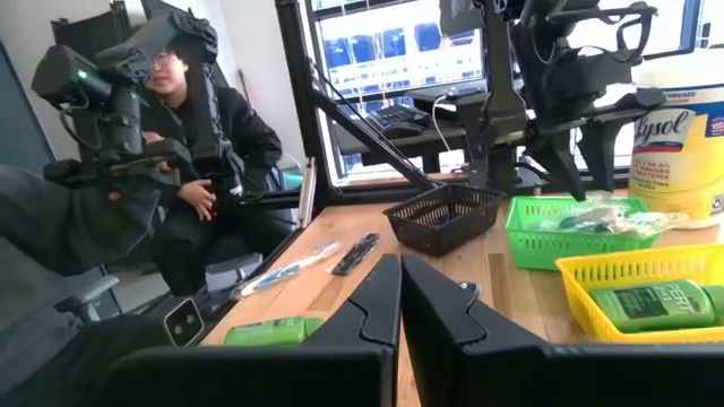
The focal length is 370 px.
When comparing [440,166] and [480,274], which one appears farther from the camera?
[440,166]

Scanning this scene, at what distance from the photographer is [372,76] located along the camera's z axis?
3.237 meters

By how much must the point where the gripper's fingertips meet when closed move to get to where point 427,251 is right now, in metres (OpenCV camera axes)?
(0.070, 0.049, 0.409)

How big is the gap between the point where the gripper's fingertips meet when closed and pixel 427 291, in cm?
3.0

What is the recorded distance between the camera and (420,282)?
8.4 cm

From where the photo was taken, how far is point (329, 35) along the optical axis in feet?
10.478

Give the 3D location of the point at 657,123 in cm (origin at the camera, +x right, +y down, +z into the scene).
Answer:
(35.9, -10.0, 45.4)

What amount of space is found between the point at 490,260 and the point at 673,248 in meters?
0.191

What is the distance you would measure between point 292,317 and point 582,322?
0.921 ft

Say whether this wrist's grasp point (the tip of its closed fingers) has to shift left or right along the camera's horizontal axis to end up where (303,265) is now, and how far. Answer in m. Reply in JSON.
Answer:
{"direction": "left", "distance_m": 0.107}

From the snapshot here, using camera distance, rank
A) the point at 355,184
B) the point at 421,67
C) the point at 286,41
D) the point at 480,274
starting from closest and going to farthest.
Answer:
the point at 480,274, the point at 286,41, the point at 355,184, the point at 421,67

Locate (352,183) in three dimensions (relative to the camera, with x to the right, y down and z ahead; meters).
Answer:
(-0.037, -0.044, 0.804)

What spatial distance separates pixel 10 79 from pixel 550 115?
2094 millimetres

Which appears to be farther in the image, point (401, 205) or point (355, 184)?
point (355, 184)

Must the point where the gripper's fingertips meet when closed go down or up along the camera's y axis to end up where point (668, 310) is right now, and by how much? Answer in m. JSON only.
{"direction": "down", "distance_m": 0.066}

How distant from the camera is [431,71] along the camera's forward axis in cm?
309.3

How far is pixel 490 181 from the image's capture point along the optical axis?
69.8 centimetres

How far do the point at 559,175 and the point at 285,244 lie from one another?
1.392 ft

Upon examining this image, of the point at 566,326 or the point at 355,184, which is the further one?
the point at 355,184

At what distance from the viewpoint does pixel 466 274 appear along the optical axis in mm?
459

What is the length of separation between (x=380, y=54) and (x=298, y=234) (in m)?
2.840

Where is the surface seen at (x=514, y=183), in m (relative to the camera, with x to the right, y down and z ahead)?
(0.266, -0.037, 0.676)

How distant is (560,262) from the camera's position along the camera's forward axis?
0.346 m

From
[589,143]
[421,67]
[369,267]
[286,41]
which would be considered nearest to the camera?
[589,143]

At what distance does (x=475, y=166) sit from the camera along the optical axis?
763 mm

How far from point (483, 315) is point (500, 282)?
0.395 meters

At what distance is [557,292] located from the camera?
0.398 metres
